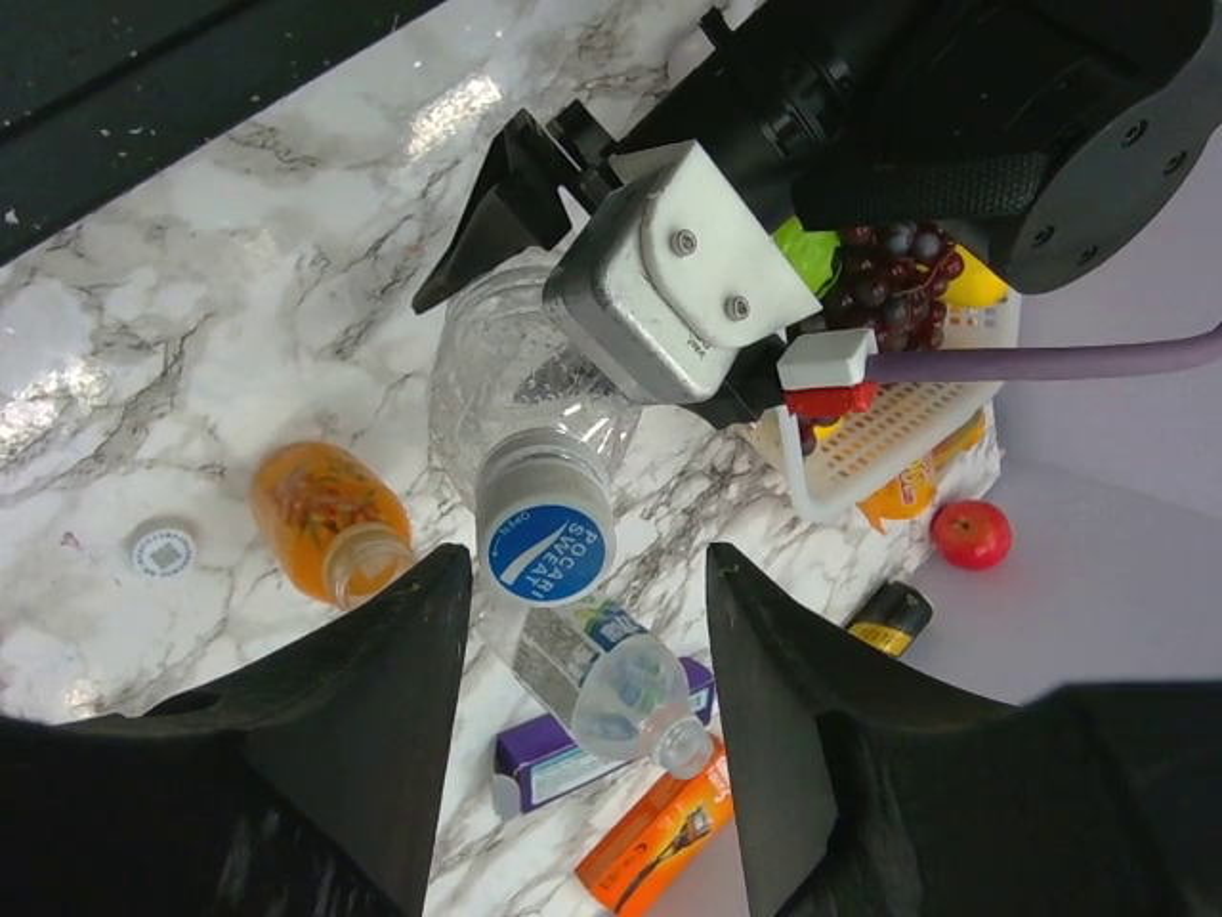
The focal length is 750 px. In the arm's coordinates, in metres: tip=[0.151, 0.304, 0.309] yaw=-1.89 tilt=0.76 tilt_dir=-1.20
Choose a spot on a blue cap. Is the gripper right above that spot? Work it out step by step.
Blue cap: pixel (547, 541)
Spot straight below the gripper: (554, 538)
Offset right in the image ≈ -0.002 m
Offset up in the image ≈ -0.001 m
Image right, in the arm's axes = (cos(yaw), sin(yaw)) = (cos(-1.89), sin(-1.89)) = (-0.314, -0.949)
Image up, in the arm's axes = (-sin(yaw), cos(yaw)) = (0.949, -0.314)
Move = offset right × image right + offset up × image up = -0.002 × (-0.314, -0.949) + (-0.001) × (0.949, -0.314) = (0.000, 0.002) m
Target = tip + move = (0.151, 0.304) + (0.000, 0.002) = (0.151, 0.306) m
Length of the move = √(0.000² + 0.002²) = 0.002 m
Lined up (within 0.02 m)? 0.002 < 0.02, so yes
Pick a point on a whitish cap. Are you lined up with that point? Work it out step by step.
Whitish cap: pixel (163, 553)
Spot straight below the gripper: (554, 538)
Offset right in the image ≈ -0.066 m
Offset up in the image ≈ -0.110 m
Image right, in the arm's axes = (cos(yaw), sin(yaw)) = (cos(-1.89), sin(-1.89)) = (-0.314, -0.949)
Image up, in the arm's axes = (-sin(yaw), cos(yaw)) = (0.949, -0.314)
Move = offset right × image right + offset up × image up = -0.066 × (-0.314, -0.949) + (-0.110) × (0.949, -0.314) = (-0.084, 0.097) m
Target = tip + move = (0.151, 0.304) + (-0.084, 0.097) = (0.067, 0.401) m
Length of the move = √((-0.084)² + 0.097²) = 0.128 m
Lined up (within 0.02 m)? 0.128 ≥ 0.02, so no
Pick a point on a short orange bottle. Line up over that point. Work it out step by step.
Short orange bottle: pixel (335, 520)
Spot straight below the gripper: (554, 538)
Offset right in the image ≈ 0.002 m
Offset up in the image ≈ -0.082 m, after correcting for the viewing angle (in raw pixels, the point is above the landing spot)
Image right, in the arm's axes = (cos(yaw), sin(yaw)) = (cos(-1.89), sin(-1.89)) = (-0.314, -0.949)
Image up, in the arm's axes = (-sin(yaw), cos(yaw)) = (0.949, -0.314)
Move = offset right × image right + offset up × image up = 0.002 × (-0.314, -0.949) + (-0.082) × (0.949, -0.314) = (-0.078, 0.024) m
Target = tip + move = (0.151, 0.304) + (-0.078, 0.024) = (0.073, 0.328) m
Length of the move = √((-0.078)² + 0.024²) = 0.082 m
Lined up before the move (within 0.02 m)? 0.082 ≥ 0.02, so no
